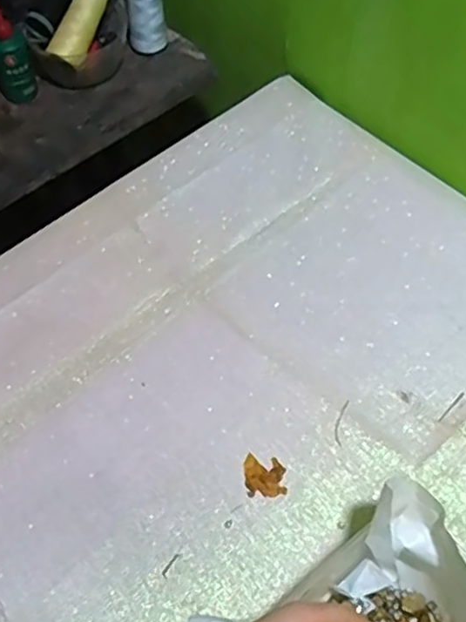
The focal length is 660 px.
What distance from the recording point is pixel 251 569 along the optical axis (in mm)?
502

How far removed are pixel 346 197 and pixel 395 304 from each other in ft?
0.466

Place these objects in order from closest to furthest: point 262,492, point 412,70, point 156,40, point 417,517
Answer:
point 417,517
point 262,492
point 412,70
point 156,40

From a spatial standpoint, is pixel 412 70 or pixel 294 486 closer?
pixel 294 486

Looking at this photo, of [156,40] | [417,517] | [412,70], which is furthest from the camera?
[156,40]

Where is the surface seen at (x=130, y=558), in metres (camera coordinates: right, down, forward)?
(-0.081, 0.195, 0.504)

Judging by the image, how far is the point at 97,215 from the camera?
0.674 metres

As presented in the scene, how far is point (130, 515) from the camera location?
524 millimetres

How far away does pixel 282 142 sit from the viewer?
28.92 inches

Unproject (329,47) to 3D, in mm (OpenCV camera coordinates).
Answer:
(104, -285, 728)

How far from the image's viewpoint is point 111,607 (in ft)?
1.594

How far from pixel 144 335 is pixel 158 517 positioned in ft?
0.565

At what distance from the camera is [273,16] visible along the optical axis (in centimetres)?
76.6

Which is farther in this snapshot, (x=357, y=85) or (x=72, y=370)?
(x=357, y=85)

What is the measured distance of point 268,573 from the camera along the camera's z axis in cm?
50.0

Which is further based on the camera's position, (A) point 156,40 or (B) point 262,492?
(A) point 156,40

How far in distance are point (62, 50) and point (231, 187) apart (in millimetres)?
256

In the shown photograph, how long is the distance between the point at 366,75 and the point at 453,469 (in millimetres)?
414

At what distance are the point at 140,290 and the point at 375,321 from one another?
0.743 feet

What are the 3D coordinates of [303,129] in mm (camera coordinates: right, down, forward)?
(78, -202, 745)

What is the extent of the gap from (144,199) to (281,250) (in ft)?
0.510

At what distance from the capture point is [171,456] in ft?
1.795

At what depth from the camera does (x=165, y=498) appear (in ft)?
1.734
